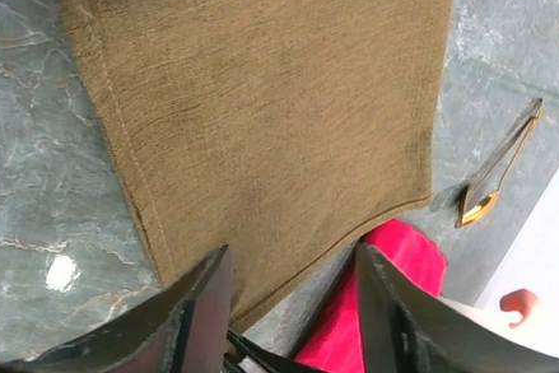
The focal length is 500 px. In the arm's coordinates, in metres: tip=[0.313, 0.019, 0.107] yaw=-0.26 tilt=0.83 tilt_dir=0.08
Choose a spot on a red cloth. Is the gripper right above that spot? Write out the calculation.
Red cloth: pixel (331, 349)
Spot straight below the gripper: (125, 141)
Offset right in the image ≈ 0.128 m
Offset up in the image ≈ -0.251 m
Image right, in the arm's axes = (cos(yaw), sin(yaw)) = (cos(-0.26), sin(-0.26)) = (0.966, -0.257)
Image up, in the arm's axes = (-sin(yaw), cos(yaw)) = (0.257, 0.966)
Move = offset right × image right + offset up × image up = 0.128 × (0.966, -0.257) + (-0.251) × (0.257, 0.966) = (0.059, -0.275) m
Goal = tip + move = (0.313, 0.019) + (0.059, -0.275) = (0.372, -0.256) m
Distance to move = √(0.059² + (-0.275)²) = 0.281 m
Lined up (within 0.02 m)? 0.281 ≥ 0.02, so no
